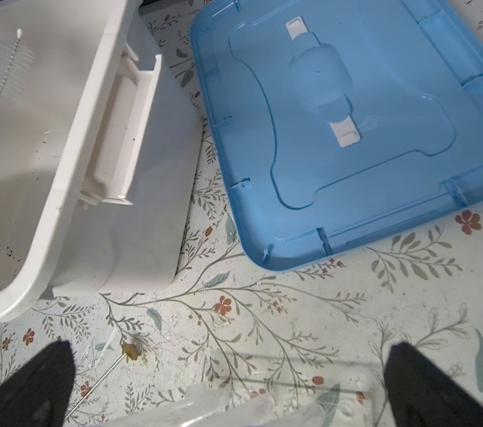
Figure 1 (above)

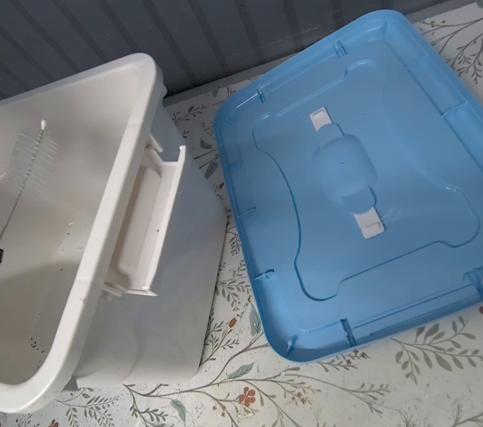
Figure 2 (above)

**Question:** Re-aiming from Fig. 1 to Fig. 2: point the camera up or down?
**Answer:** Up.

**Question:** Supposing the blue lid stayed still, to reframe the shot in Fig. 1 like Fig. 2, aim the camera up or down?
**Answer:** Up.

